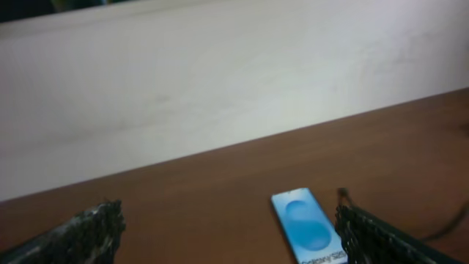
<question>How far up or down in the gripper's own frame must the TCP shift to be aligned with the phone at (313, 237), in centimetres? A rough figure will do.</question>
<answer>Move the gripper 23 centimetres down.</answer>
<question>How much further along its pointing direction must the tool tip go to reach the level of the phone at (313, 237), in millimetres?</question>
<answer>Around 186 millimetres forward.</answer>
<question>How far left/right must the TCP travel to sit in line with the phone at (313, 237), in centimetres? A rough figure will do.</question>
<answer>About 12 centimetres to the right, I think.</answer>
